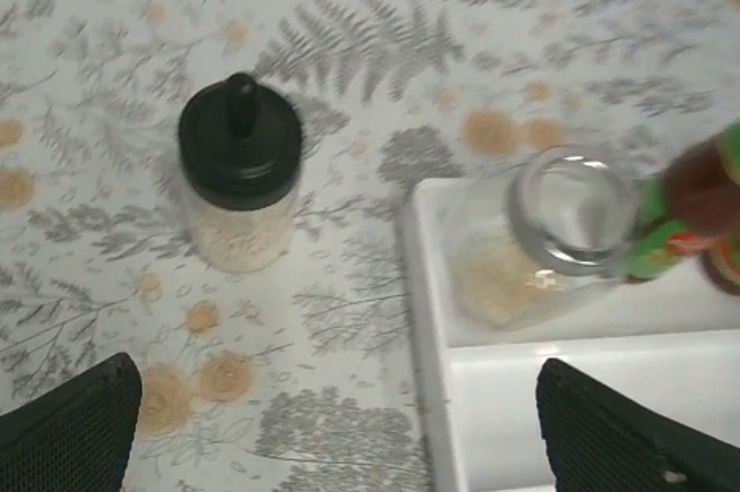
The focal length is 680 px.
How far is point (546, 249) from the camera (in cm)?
33.6
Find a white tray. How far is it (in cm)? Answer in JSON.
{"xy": [729, 363], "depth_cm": 44.8}
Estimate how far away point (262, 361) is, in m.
0.400
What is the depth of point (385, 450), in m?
0.394
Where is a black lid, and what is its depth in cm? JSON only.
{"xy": [237, 120], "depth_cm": 31.0}
